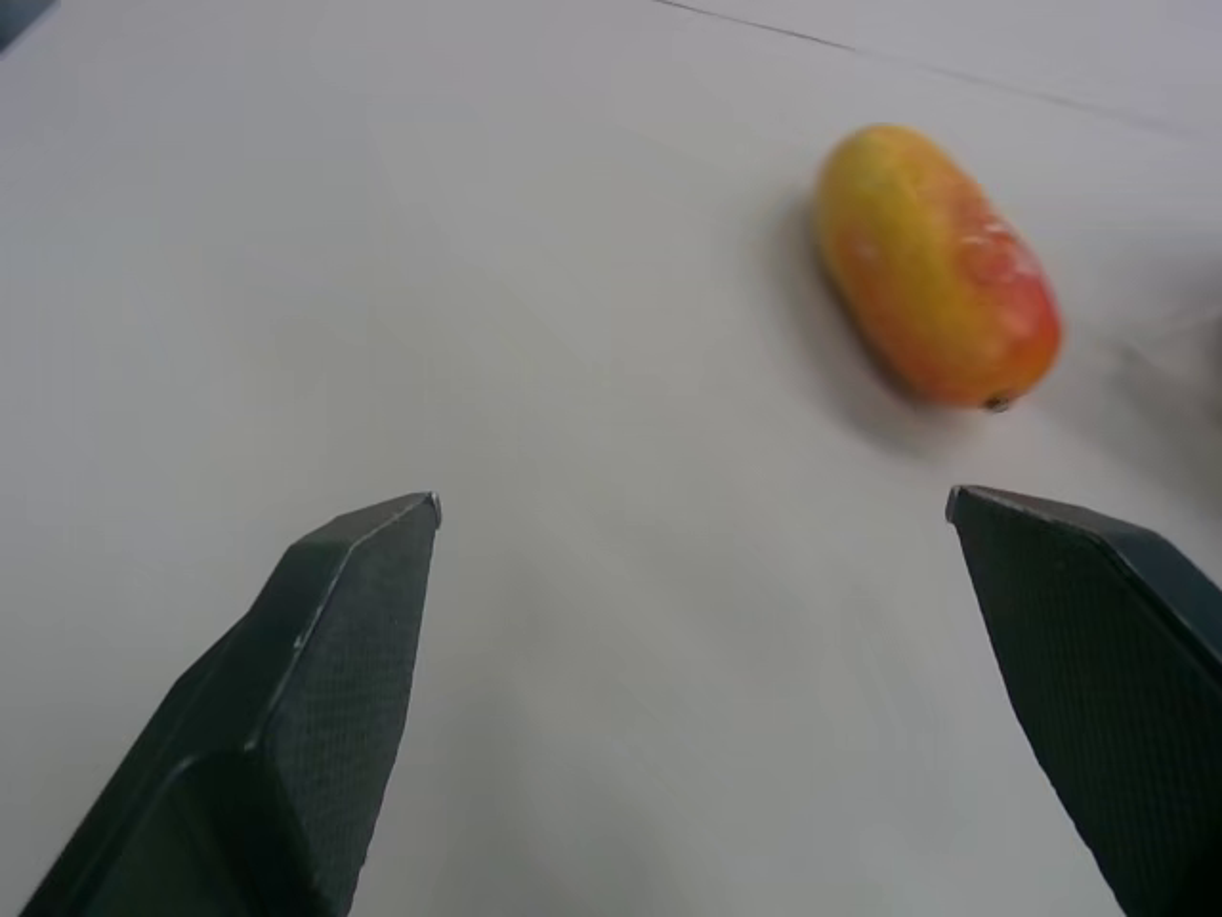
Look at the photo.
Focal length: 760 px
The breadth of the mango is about 5.2 cm.
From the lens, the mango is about 21.4 cm away.
